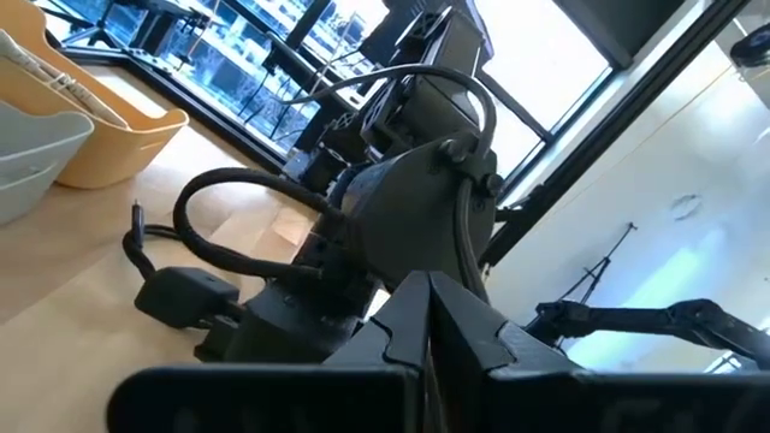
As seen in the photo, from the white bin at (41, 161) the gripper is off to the right.
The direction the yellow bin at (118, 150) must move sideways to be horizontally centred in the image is right.
